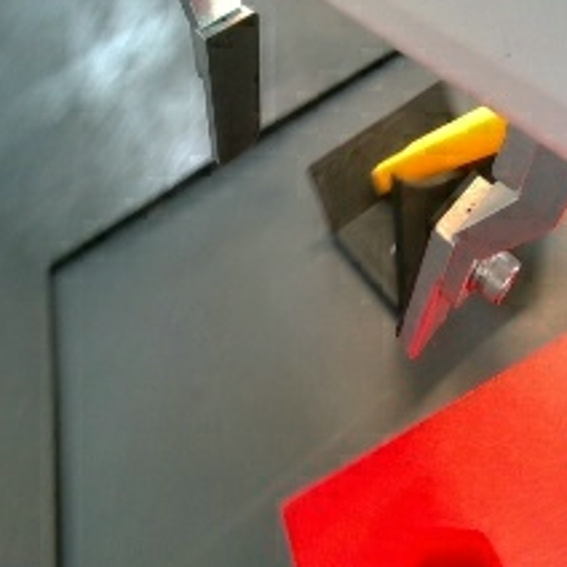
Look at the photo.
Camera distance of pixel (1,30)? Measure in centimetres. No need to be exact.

38cm

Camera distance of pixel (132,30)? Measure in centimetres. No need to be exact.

40cm

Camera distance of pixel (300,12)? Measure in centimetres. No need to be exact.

42cm

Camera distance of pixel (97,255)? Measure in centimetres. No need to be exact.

37cm

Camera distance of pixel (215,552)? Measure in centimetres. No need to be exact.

19cm

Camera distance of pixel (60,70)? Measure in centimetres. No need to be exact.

38cm

